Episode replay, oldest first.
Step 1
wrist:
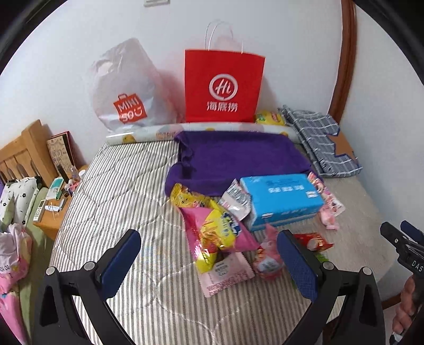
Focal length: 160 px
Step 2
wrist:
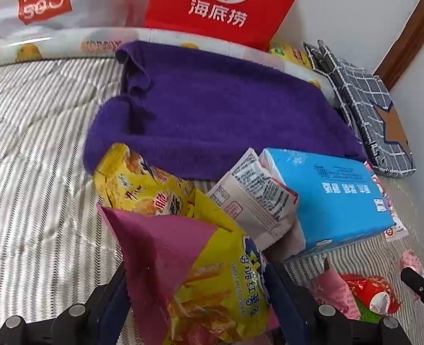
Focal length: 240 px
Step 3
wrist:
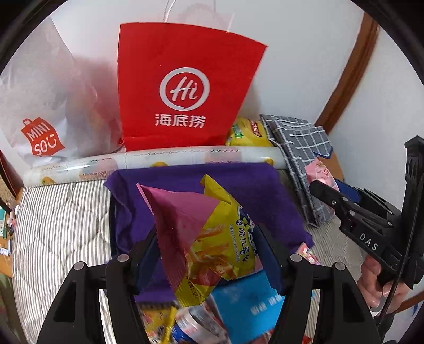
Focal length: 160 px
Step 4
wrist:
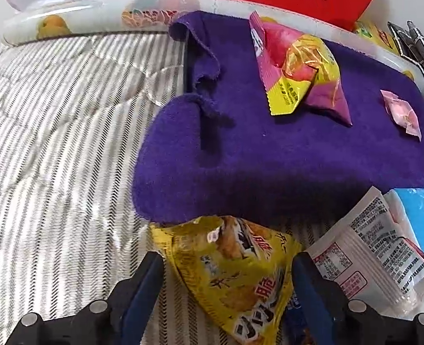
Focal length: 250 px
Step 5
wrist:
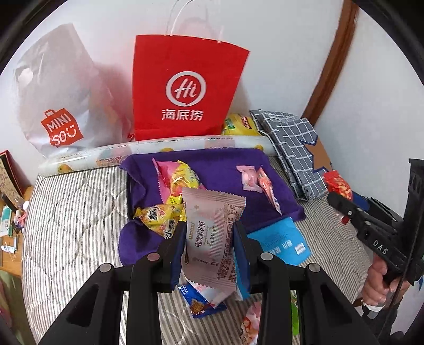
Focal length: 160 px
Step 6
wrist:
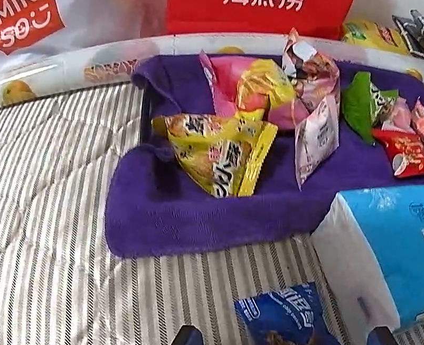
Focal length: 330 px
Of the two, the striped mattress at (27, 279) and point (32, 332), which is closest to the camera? Point (32, 332).
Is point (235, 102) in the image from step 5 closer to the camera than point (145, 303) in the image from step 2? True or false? False.
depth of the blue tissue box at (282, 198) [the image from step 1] About 256 mm.
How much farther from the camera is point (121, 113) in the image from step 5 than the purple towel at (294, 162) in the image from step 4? 154 mm.
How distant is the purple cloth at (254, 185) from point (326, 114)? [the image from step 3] About 489 mm.
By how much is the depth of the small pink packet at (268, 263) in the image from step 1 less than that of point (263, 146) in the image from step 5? 245 mm.
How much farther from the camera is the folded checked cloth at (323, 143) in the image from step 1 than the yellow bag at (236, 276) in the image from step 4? 362 mm.
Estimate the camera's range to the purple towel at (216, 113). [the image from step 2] About 283 mm.
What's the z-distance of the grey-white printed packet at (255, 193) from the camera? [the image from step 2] About 166 mm.
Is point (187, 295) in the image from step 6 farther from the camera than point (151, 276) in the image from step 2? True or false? True.
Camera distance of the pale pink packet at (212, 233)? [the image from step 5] About 106 mm.
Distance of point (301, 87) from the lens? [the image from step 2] About 383 mm.
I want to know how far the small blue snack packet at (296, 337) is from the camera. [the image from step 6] About 157 mm.
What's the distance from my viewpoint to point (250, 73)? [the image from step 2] About 356 mm.
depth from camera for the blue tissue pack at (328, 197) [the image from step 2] About 171 mm.
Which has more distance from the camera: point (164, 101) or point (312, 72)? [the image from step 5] Point (312, 72).
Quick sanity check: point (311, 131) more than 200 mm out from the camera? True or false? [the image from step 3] True.
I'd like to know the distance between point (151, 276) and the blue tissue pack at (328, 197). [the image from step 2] About 145 mm.
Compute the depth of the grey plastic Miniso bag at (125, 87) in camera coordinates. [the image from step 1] About 343 mm.
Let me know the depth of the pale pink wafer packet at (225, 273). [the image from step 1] About 206 mm.
